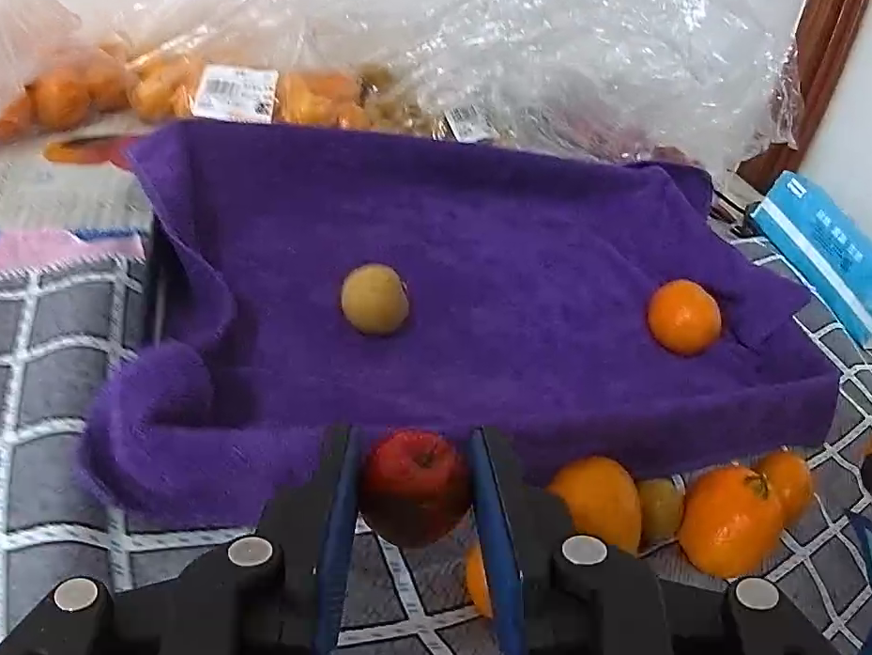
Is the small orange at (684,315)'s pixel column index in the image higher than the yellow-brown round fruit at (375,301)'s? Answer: Yes.
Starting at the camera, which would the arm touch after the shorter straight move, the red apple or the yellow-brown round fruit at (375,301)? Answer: The red apple.
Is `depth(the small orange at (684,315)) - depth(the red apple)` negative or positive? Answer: Positive.
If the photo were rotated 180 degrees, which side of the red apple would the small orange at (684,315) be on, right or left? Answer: Left.
